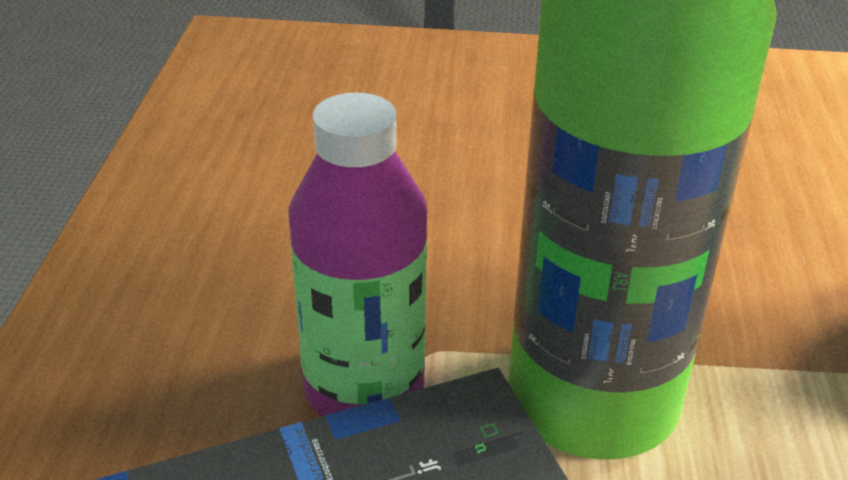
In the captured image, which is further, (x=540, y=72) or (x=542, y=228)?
(x=542, y=228)

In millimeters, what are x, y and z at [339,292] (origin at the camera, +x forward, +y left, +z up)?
(393, 32, -20)

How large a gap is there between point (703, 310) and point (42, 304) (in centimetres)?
30.8

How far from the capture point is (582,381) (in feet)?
1.321

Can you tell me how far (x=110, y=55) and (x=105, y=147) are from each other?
1.182 ft

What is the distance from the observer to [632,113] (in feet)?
1.071

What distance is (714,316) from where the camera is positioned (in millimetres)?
498

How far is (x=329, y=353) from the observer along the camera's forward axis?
416 millimetres

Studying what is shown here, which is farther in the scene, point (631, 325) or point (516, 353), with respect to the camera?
point (516, 353)

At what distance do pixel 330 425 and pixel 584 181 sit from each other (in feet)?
0.471

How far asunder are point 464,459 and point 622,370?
2.73 inches

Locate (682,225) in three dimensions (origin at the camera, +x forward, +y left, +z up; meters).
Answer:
(0.354, -0.088, 0.005)

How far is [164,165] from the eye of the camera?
0.593 meters

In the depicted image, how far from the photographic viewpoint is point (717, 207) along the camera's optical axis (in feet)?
1.178

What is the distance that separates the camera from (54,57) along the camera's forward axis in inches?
86.18

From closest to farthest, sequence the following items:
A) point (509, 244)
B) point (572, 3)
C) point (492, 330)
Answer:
point (572, 3) < point (492, 330) < point (509, 244)

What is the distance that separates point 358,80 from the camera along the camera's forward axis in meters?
0.671

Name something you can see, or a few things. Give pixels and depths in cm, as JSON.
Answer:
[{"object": "bottle", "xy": [358, 259], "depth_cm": 38.2}]
